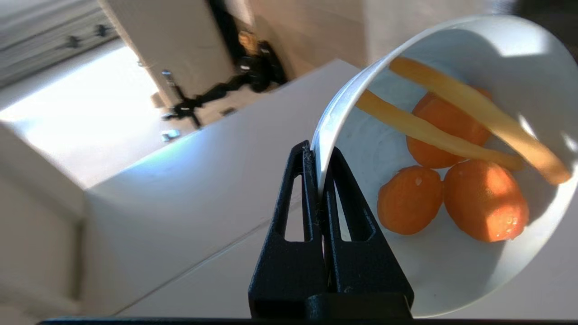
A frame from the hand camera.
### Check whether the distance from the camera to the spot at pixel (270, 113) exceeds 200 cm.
Nope

